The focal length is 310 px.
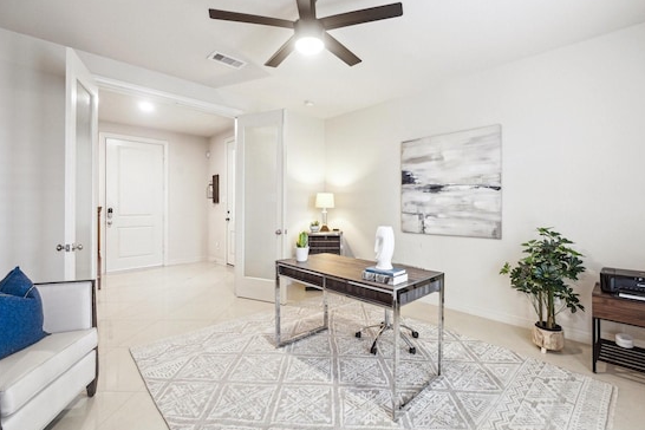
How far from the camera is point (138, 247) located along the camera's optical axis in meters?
6.04

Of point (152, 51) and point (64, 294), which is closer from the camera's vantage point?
point (64, 294)

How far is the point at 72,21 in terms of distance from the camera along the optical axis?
261 cm

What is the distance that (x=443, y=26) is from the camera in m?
2.47

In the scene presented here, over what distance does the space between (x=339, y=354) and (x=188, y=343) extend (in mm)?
1341

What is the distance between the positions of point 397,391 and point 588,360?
1.74m

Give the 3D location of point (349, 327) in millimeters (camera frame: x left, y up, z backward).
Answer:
(-271, -1110, -3086)

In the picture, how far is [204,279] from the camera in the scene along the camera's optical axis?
522 centimetres

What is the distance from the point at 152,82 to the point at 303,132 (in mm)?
2098

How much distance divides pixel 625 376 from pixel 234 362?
284cm

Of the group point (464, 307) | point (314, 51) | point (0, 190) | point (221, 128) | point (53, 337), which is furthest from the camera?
point (221, 128)

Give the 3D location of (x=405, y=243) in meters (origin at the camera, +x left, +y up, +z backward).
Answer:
(-1.11, -0.38, -4.05)

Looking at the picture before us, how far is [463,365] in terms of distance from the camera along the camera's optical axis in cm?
232

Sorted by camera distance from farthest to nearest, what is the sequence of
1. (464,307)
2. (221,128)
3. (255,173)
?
(221,128)
(255,173)
(464,307)

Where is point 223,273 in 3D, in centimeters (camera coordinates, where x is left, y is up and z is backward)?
(175, -104, -569)

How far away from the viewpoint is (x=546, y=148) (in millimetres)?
2833

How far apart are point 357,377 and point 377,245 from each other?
0.96 meters

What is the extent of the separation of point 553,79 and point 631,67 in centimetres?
53

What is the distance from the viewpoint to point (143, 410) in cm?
193

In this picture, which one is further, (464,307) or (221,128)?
(221,128)

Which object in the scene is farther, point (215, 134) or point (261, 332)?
point (215, 134)

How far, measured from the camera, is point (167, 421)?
182 centimetres

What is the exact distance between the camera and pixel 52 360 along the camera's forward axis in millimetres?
1633
